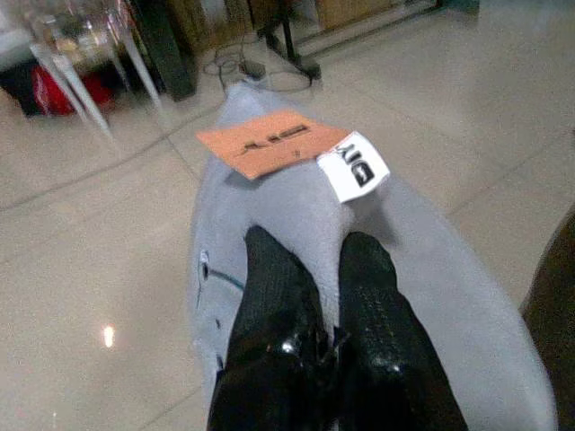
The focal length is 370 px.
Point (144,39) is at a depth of 1089 mm.
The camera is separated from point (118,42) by 1046 mm.
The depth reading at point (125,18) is 1029 mm.
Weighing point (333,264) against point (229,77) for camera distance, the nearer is point (333,264).
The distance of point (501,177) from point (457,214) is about 144 mm.
